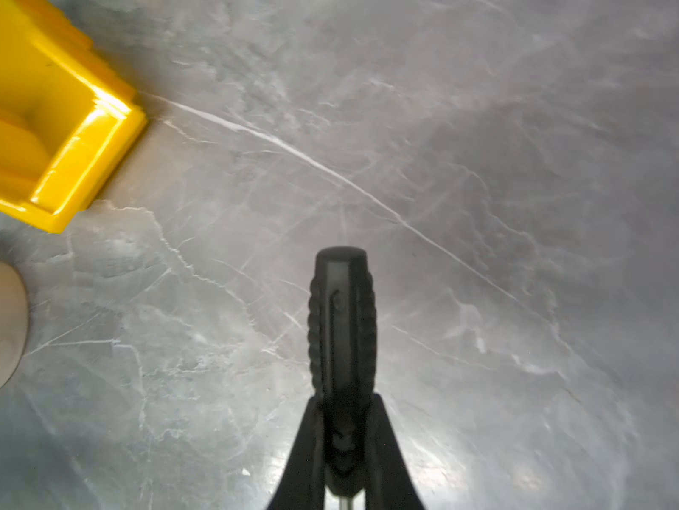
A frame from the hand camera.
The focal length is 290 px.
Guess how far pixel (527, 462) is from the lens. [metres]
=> 0.153 m from the camera.
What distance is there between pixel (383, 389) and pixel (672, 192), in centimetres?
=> I get 18.2 cm.
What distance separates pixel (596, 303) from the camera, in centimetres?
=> About 15.1 cm.
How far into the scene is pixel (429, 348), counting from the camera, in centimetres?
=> Approximately 17.2 cm.
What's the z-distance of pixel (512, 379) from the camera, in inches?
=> About 6.2 in.
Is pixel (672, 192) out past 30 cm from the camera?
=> No.
